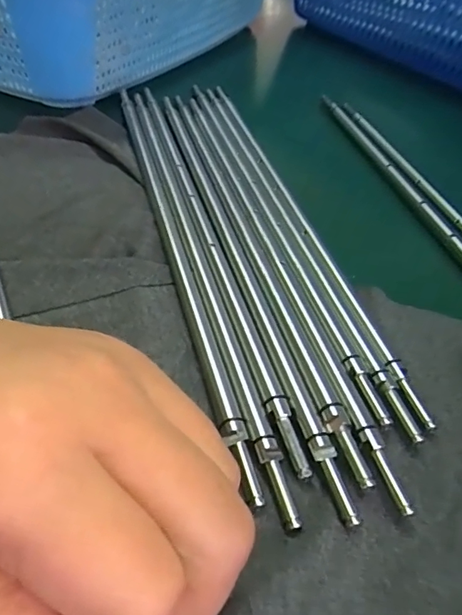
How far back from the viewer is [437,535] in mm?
140

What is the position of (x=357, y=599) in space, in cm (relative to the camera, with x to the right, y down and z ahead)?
(3.3, 7.6, 12.5)

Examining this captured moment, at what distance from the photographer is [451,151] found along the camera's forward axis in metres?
0.395

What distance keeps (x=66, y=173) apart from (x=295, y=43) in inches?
13.45

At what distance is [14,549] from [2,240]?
0.513 feet

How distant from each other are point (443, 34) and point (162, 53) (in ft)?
0.732

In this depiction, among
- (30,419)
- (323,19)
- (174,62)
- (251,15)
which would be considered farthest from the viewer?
(323,19)

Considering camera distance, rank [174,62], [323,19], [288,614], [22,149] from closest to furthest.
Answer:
1. [288,614]
2. [22,149]
3. [174,62]
4. [323,19]

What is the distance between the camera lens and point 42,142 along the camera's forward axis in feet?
0.867

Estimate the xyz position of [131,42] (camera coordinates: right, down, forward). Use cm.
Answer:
(-6.3, -16.9, 30.6)

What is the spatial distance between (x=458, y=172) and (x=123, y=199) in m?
0.302

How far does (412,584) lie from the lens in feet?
0.429

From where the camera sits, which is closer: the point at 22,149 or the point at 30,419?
the point at 30,419

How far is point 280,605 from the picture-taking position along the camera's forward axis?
0.118 m

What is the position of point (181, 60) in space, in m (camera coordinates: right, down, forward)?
(-0.040, -0.199, 0.388)

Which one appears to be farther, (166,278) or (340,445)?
(166,278)

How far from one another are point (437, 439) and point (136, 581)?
11.6 cm

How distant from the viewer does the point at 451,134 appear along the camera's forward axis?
38.2 cm

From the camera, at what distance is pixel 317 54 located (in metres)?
0.460

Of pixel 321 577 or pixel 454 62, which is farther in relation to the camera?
pixel 454 62

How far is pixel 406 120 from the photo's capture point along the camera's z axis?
397 millimetres

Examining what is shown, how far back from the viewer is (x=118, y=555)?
0.271ft
